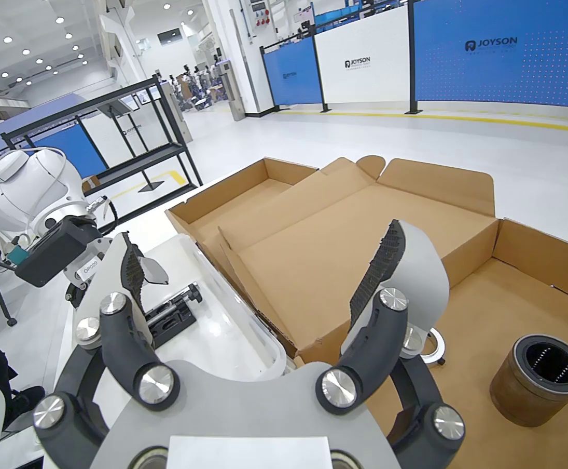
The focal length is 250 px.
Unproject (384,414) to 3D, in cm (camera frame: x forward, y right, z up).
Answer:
(25.4, 9.6, -17.5)

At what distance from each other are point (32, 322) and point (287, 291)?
7.194 ft

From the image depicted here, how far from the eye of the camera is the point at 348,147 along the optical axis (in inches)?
94.15

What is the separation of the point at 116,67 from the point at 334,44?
4.436 m

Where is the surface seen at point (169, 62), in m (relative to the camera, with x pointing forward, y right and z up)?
(4.697, -2.367, 3.507)

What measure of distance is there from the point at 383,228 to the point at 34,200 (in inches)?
19.08

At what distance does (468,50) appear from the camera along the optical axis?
2099 millimetres

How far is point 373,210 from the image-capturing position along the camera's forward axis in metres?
0.423

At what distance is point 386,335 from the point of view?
0.076 m

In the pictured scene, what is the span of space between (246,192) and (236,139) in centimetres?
315.4

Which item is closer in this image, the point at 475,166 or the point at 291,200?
the point at 291,200

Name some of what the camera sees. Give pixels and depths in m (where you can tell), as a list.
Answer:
- cardboard box (303,262): 0.360 m
- small ring (433,344)
- brown cylindrical bushing (537,386)

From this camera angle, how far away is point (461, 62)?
7.177 ft

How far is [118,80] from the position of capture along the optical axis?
4609 millimetres

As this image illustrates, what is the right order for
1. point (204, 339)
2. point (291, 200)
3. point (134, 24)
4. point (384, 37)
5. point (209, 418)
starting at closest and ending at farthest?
point (209, 418) < point (204, 339) < point (291, 200) < point (384, 37) < point (134, 24)

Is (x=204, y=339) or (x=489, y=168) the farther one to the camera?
(x=489, y=168)

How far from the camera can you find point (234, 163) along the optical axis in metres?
2.796

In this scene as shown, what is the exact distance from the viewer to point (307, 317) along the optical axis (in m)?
0.286
